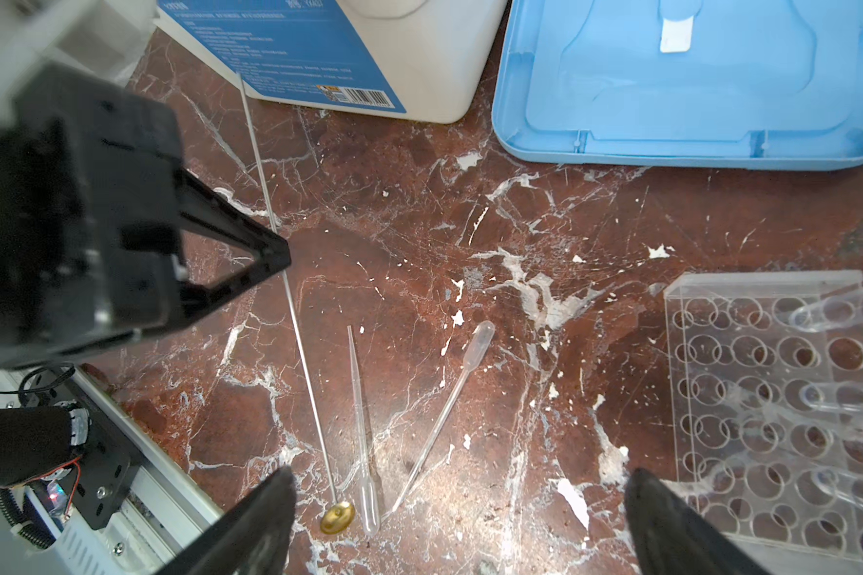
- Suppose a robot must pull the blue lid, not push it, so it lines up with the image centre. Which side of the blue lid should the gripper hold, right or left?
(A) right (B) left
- B
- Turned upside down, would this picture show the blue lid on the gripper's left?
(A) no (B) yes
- B
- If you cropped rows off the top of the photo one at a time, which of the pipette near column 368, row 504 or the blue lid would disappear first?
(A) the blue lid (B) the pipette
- A
